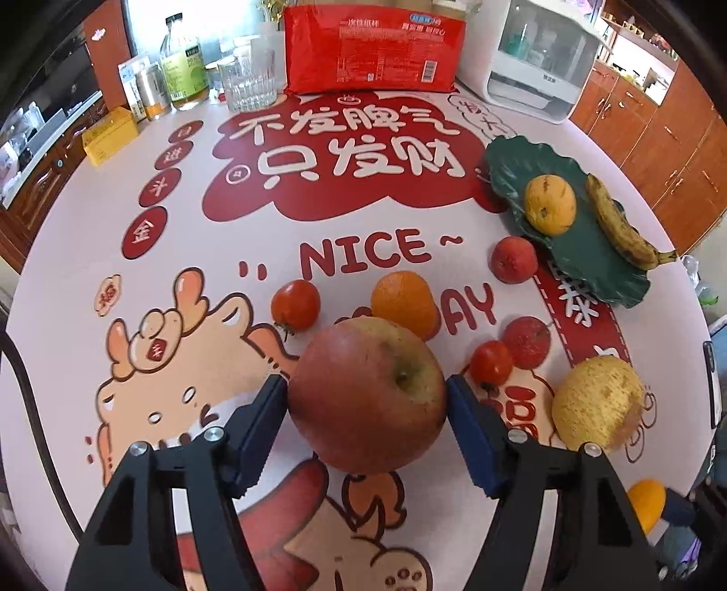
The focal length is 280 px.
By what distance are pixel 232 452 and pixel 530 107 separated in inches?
25.42

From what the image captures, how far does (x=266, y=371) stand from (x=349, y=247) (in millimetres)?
100

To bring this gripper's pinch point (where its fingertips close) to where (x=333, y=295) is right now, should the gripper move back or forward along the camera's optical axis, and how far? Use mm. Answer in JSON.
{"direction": "forward", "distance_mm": 44}

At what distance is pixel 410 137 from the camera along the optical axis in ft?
0.88

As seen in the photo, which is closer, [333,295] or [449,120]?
[333,295]

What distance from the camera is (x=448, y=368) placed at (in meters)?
0.16

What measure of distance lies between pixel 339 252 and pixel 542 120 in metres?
0.55

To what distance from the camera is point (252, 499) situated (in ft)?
0.39

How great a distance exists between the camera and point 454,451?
13.7 centimetres

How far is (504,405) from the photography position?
0.15 metres

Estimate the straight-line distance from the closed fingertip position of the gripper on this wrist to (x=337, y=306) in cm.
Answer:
5.7

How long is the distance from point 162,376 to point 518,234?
0.30m

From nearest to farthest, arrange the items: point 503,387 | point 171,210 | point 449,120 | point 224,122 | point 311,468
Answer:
point 311,468, point 503,387, point 171,210, point 224,122, point 449,120

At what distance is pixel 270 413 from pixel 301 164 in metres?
0.22

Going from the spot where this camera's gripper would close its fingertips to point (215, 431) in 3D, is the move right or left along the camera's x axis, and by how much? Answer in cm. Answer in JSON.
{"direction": "left", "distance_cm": 4.6}

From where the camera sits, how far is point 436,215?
8.41 inches

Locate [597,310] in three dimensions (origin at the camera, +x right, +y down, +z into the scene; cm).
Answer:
(21.4, 0.2, 18.7)

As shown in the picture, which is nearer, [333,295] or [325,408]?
[325,408]

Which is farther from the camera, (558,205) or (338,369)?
(558,205)

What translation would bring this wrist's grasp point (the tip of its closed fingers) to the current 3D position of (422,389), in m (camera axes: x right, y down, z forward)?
(0.023, -0.005, -0.032)

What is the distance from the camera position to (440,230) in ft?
0.68

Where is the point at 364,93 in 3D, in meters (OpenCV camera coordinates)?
(0.004, -0.322, 0.329)

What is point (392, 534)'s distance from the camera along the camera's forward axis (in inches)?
4.50

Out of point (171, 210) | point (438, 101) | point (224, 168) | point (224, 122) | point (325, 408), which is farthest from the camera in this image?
point (438, 101)

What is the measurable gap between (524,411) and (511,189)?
19.3cm

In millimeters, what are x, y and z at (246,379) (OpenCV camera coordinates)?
(-66, 41, 147)

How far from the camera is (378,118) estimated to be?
28.8 cm
